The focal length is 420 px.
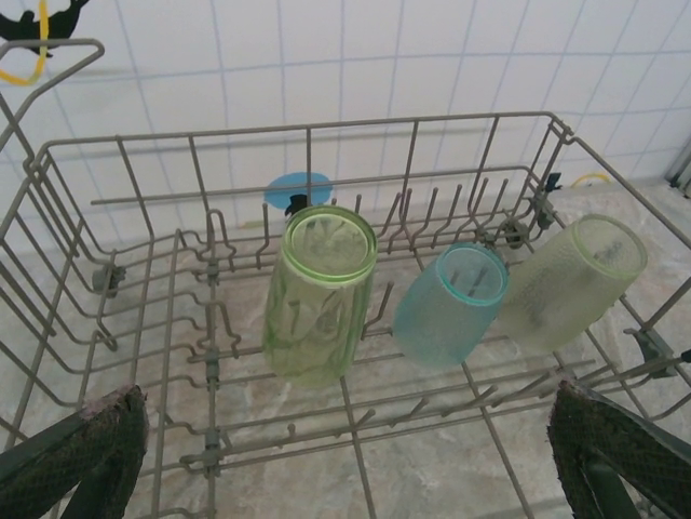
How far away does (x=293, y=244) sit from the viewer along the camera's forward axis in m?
0.26

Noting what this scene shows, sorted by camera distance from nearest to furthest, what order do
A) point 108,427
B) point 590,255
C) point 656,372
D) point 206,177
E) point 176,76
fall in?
point 108,427 < point 590,255 < point 656,372 < point 176,76 < point 206,177

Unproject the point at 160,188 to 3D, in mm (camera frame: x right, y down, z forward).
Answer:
(-220, -87, 504)

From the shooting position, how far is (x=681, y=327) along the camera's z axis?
1.505ft

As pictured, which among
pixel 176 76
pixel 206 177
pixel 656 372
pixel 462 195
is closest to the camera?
pixel 656 372

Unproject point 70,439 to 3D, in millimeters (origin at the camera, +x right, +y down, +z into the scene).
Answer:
(-46, 30, 70)

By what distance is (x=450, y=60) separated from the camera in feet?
1.57

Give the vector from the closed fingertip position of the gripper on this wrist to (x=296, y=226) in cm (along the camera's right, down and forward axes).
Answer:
(-3.2, -5.5, 17.4)

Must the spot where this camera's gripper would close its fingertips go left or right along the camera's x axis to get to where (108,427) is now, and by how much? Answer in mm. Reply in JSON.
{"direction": "left", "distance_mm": 47}

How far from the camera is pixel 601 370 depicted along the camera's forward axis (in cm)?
40.0

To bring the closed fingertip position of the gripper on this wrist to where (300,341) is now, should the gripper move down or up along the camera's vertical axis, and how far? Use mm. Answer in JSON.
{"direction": "down", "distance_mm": 23}

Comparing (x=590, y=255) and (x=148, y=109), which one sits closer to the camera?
(x=590, y=255)

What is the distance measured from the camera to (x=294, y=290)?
26.4 centimetres

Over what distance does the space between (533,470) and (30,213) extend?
0.58m

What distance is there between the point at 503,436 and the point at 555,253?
0.17 m

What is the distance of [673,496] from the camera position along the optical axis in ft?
0.20

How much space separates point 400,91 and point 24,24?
36.5 centimetres

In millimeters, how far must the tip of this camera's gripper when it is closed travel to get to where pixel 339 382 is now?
311

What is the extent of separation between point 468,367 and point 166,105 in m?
0.41

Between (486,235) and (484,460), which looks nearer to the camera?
(484,460)

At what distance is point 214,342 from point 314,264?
0.17 metres

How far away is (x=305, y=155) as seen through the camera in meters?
0.52

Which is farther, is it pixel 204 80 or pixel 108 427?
pixel 204 80

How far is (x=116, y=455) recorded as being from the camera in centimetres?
8.3

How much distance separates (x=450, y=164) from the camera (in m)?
0.58

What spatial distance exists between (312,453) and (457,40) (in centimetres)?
44.6

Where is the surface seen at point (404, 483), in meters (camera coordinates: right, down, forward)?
(0.048, 0.177, 0.336)
